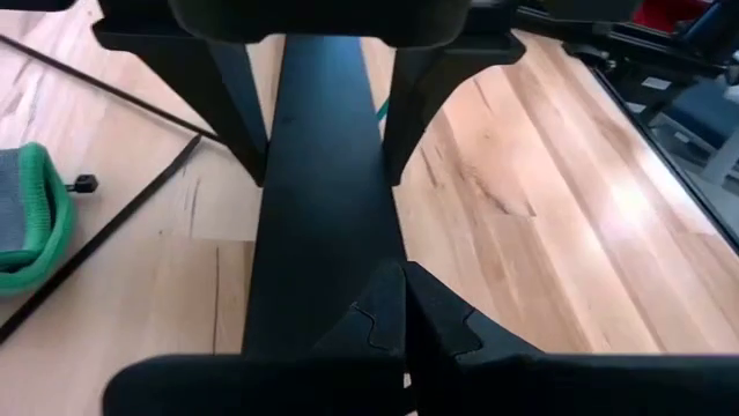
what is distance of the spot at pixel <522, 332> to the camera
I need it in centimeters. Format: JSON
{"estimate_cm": 19.5}
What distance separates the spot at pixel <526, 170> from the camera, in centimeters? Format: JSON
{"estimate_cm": 28.7}
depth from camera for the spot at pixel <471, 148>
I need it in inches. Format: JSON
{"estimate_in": 11.2}
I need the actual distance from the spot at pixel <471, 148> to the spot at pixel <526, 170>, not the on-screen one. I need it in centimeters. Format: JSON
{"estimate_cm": 4.7}
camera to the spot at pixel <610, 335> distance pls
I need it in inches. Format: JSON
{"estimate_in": 8.2}
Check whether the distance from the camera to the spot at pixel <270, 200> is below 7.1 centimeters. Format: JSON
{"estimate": false}
